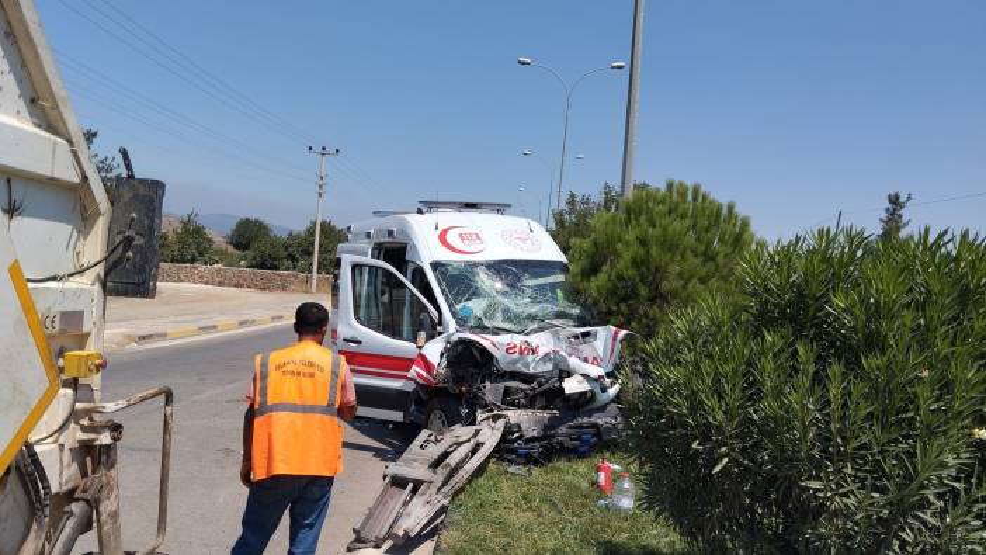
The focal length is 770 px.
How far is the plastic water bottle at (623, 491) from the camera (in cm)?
600.0
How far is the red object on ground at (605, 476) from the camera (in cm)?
646.5
